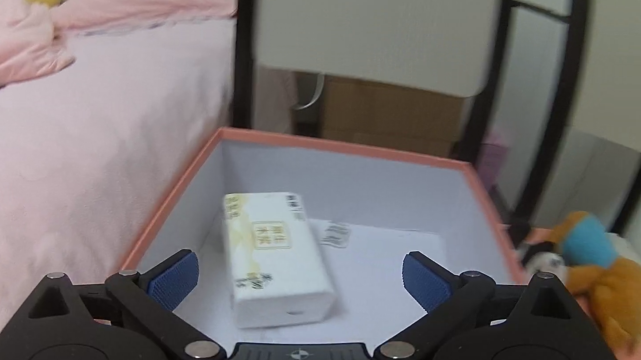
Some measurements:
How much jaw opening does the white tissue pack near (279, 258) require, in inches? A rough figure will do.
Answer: 3 in.
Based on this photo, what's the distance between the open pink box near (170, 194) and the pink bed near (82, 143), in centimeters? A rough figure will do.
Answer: 9 cm.
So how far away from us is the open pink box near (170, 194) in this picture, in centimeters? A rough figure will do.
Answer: 27 cm.
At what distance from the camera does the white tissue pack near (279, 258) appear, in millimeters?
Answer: 288 mm.
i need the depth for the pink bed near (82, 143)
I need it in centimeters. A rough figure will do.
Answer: 23 cm.
